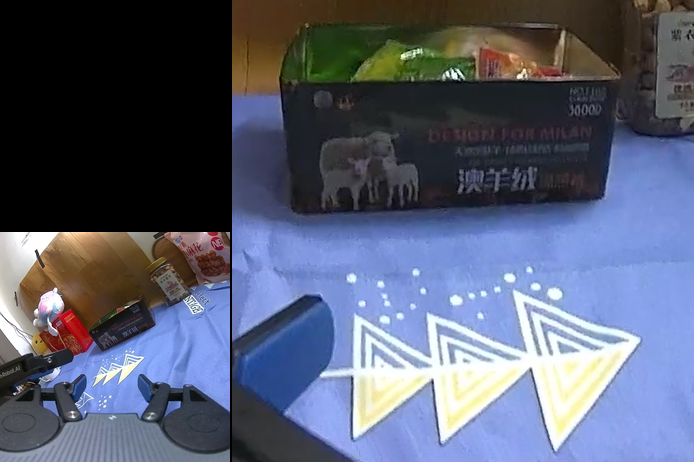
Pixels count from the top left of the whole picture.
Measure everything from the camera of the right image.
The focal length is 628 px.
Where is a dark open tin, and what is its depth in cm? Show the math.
Location: (451, 158)
Endpoints: (282, 120), (616, 107)
Size in pixels = √((616 − 282)² + (120 − 107)²) = 334 px
Real size ≈ 19.4 cm
Distance from the camera = focal length × real size / size in pixels = 628 × 19.4 / 334 = 36.5 cm
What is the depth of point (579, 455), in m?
0.231
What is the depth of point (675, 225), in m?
0.377
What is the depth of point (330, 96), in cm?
32.6
